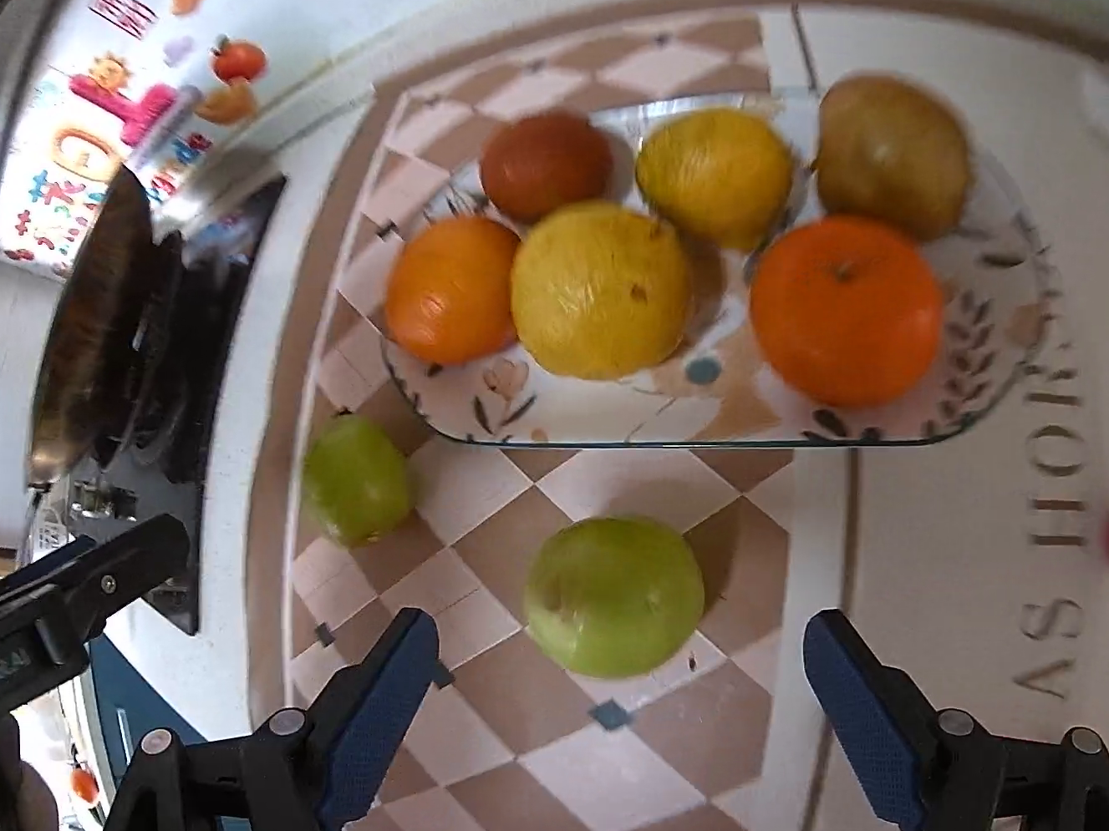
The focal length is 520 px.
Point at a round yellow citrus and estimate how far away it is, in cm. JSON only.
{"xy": [602, 282], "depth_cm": 14.3}
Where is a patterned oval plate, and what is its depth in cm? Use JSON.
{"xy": [713, 395], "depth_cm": 18.1}
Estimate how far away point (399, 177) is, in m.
0.277
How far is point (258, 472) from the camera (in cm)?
28.0
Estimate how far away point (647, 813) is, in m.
0.178
